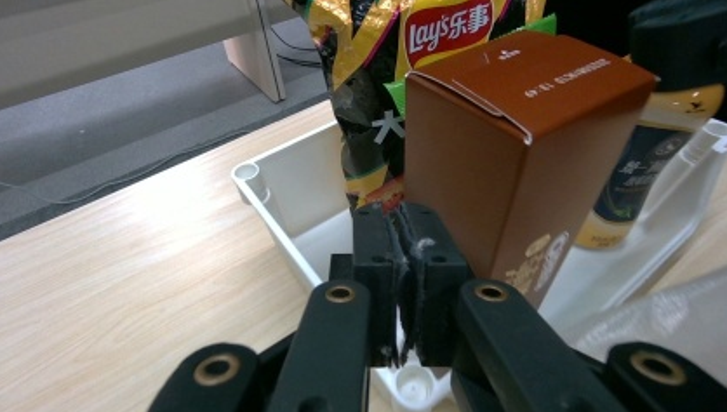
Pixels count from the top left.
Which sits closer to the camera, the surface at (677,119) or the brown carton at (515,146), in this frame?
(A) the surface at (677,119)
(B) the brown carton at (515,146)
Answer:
B
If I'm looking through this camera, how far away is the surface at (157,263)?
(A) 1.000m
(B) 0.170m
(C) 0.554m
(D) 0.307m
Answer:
D
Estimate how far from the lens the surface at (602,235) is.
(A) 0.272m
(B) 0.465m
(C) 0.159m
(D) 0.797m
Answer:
A
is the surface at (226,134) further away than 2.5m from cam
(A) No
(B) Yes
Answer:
A
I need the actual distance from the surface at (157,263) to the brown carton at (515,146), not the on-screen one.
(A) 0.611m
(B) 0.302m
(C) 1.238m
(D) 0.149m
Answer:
B
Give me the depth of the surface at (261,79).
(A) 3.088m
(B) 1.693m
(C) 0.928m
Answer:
B
